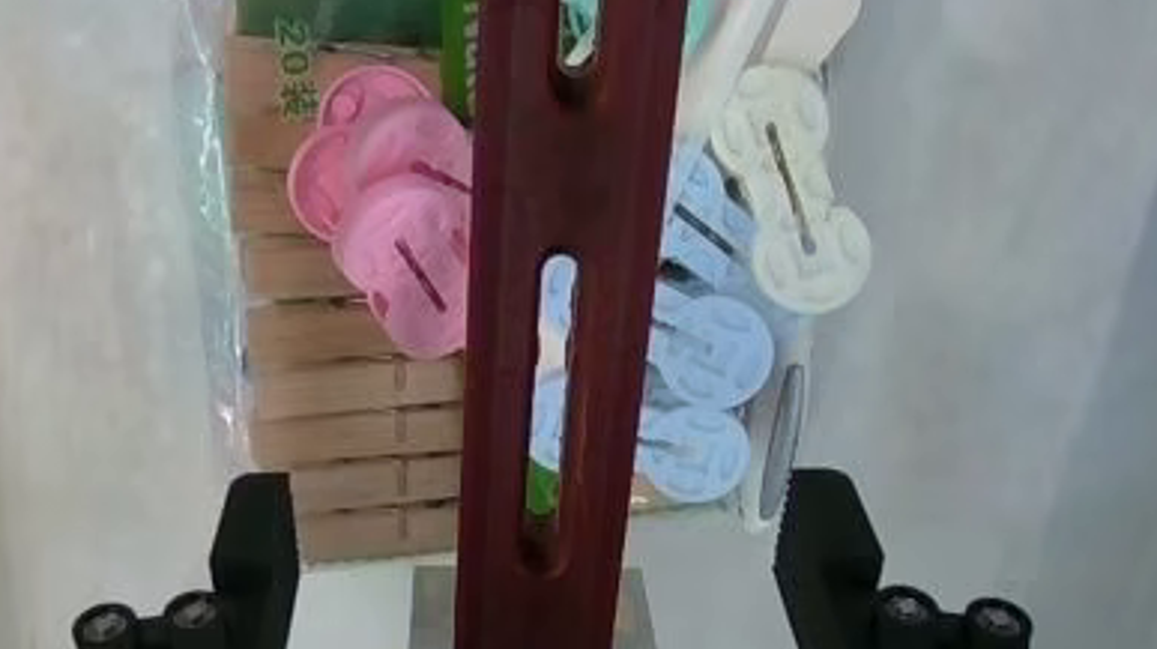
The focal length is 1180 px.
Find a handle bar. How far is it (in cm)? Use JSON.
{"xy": [566, 118], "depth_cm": 12.3}
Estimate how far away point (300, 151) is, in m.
0.26
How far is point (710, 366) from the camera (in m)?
0.27
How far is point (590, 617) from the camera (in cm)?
14.9
